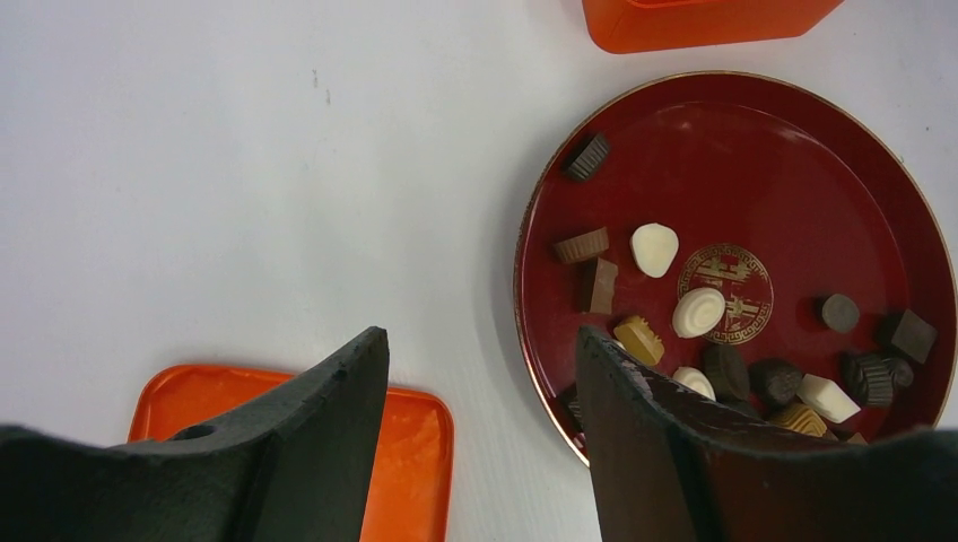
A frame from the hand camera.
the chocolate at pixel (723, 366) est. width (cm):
2.5
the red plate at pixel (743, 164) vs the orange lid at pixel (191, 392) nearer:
orange lid
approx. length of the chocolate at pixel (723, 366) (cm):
3.6
